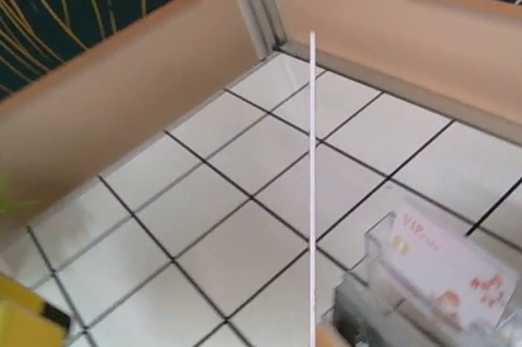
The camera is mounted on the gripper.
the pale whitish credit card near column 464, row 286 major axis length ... 82 millimetres.
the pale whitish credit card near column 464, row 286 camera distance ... 274 millimetres.
